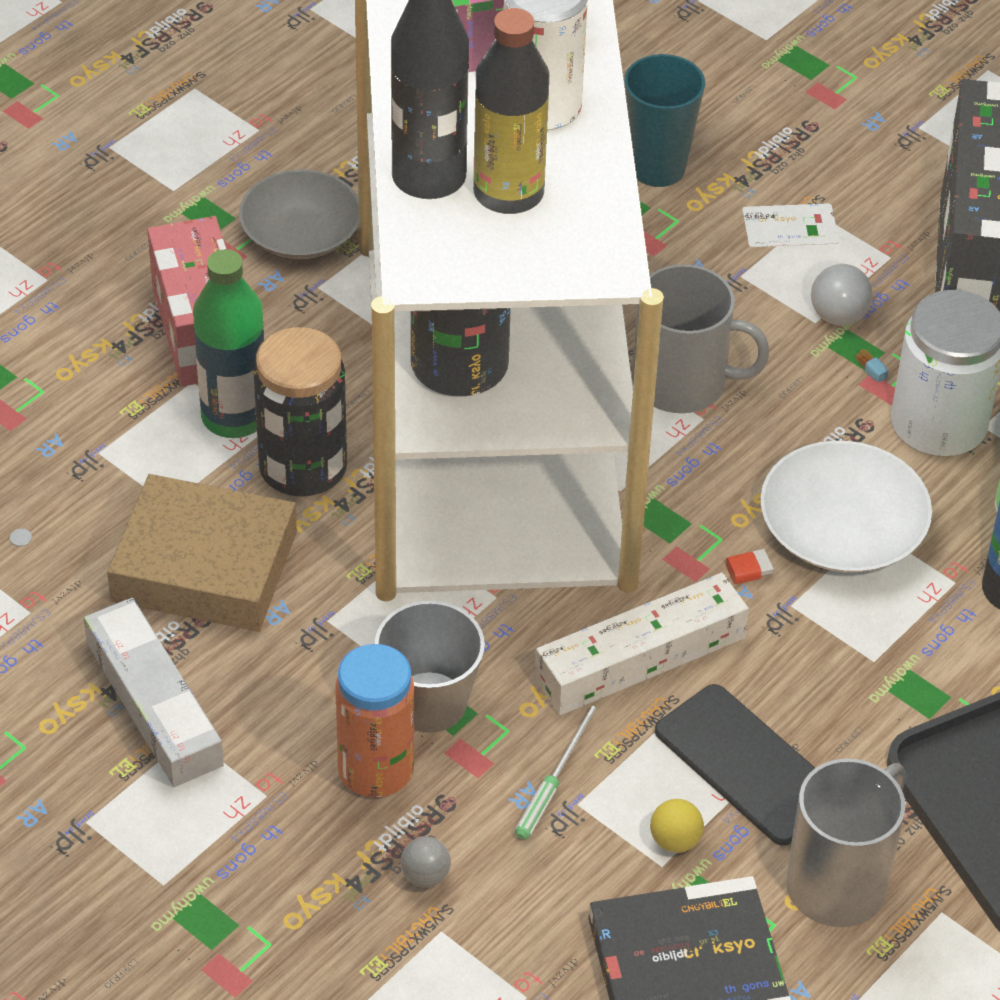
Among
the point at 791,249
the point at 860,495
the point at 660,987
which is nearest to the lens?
the point at 660,987

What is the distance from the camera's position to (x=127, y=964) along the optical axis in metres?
2.389

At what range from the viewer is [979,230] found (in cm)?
271.6

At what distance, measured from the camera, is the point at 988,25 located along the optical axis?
3133mm

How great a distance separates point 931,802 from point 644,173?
751 millimetres

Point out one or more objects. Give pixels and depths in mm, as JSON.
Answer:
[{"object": "ball", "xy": [677, 825], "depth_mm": 2437}, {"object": "cup", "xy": [662, 115], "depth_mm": 2884}]

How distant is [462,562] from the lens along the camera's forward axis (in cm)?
264.8

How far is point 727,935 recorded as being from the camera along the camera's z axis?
2389 millimetres

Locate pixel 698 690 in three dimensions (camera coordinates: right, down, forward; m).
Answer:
(0.165, 0.159, 2.574)

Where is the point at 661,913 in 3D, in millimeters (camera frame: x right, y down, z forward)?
(126, 321, 2401)

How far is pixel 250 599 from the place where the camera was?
8.445ft

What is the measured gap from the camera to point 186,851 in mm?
2458

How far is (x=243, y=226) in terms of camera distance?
287.8cm

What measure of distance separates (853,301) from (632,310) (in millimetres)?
205

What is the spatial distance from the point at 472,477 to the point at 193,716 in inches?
14.35

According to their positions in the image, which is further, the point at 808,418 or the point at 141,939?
the point at 808,418

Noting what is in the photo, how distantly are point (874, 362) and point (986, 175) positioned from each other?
0.641 feet
